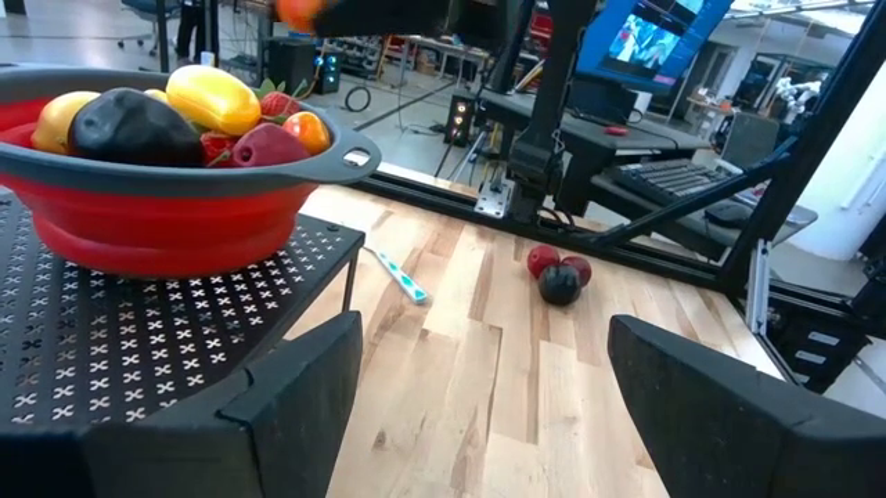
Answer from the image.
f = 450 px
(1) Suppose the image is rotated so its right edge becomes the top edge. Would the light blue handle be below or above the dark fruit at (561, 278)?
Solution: Below
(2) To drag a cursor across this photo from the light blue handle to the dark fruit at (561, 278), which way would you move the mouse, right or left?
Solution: Right
